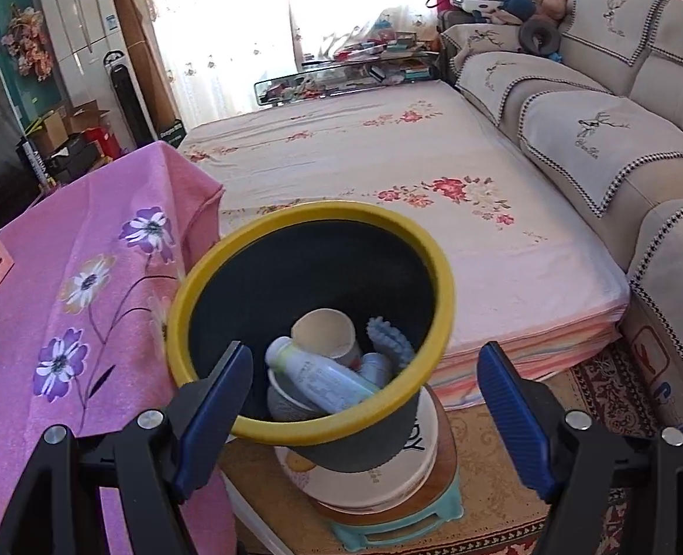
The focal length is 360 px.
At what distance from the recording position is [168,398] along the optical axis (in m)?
0.219

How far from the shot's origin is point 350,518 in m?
0.423

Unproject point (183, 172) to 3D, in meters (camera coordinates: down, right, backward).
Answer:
(-0.144, -0.225, -0.459)

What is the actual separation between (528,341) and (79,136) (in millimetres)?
2475

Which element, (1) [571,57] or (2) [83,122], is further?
(2) [83,122]

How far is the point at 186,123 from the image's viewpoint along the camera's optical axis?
2556 mm

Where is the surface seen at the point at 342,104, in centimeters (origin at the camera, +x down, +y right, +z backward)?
(-103.7, -0.3, -199.3)

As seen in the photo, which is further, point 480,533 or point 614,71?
point 614,71

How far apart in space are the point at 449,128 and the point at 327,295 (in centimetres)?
142.8

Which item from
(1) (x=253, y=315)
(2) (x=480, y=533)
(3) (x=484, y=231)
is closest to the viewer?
(1) (x=253, y=315)

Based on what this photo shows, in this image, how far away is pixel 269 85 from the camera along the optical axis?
225.3 centimetres

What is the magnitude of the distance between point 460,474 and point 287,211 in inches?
28.36

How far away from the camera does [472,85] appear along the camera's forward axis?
5.105 feet

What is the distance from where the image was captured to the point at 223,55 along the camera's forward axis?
225.8 centimetres

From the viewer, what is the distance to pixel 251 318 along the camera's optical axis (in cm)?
37.9

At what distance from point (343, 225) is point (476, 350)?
540 millimetres

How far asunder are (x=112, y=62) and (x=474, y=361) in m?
2.525

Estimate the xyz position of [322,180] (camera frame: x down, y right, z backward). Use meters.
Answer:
(-0.372, -0.074, -1.356)

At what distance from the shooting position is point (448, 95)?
1865 mm

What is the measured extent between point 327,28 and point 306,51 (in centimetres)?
23.6

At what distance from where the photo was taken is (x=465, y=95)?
1.771 meters

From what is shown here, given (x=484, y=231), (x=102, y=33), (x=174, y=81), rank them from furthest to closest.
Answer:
1. (x=174, y=81)
2. (x=102, y=33)
3. (x=484, y=231)

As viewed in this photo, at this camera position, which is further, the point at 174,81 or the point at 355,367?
the point at 174,81
